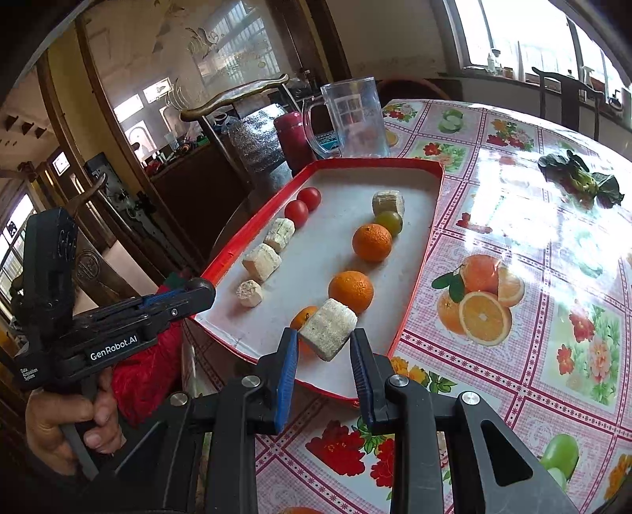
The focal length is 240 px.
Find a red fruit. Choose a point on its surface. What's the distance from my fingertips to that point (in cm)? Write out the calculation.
Where the fingertips would meet: pixel (323, 339), depth ≈ 12.9 cm
Red fruit: pixel (297, 211), depth ≈ 28.2 cm
Forward = object depth - fingertip depth = 28.2 - 12.9 = 15.3 cm
Right of the fingertips ≈ -3.0 cm
Down from the fingertips ≈ -10.9 cm
Total distance = √(forward² + right² + down²) = √(15.3² + (-3.0)² + (-10.9)²) = 19.0 cm
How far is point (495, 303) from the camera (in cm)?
15.9
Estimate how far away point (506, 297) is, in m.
0.158
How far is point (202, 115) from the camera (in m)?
0.538
